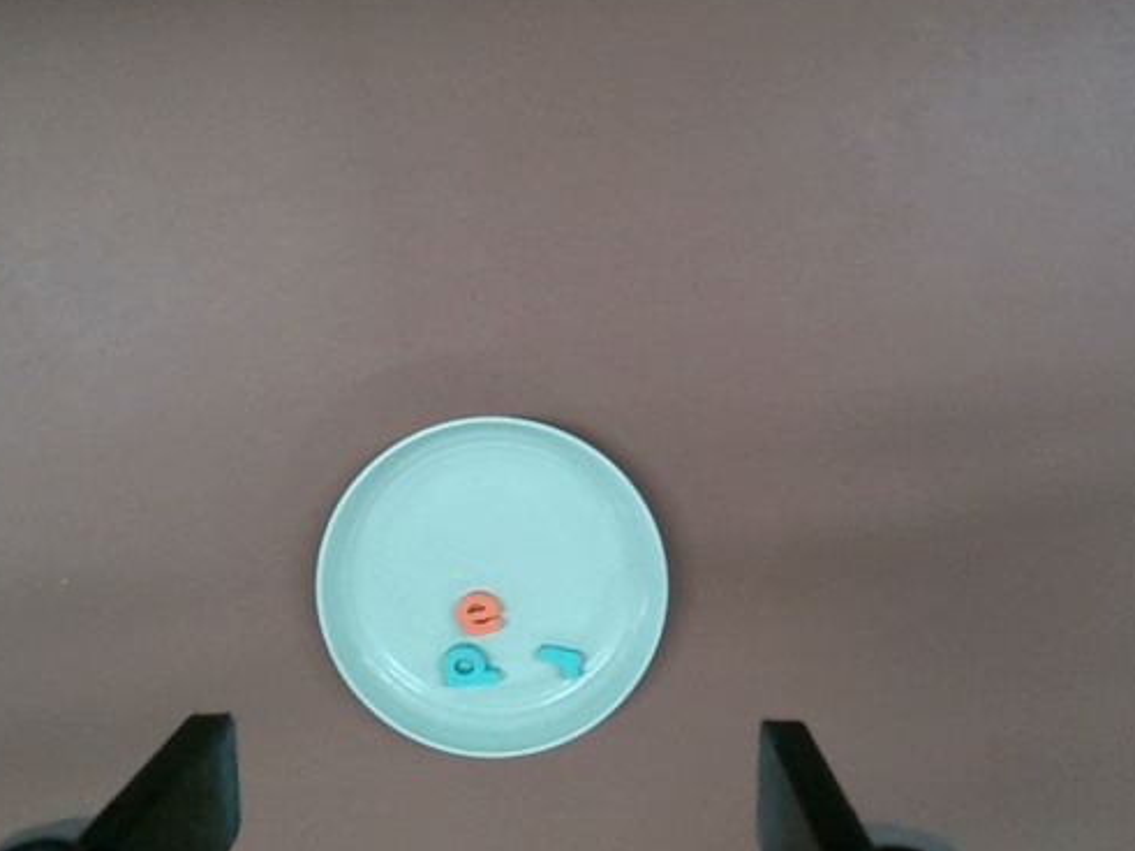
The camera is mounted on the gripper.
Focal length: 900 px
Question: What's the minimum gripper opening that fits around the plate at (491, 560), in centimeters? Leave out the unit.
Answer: 19.9

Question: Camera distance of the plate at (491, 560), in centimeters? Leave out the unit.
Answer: 52.6

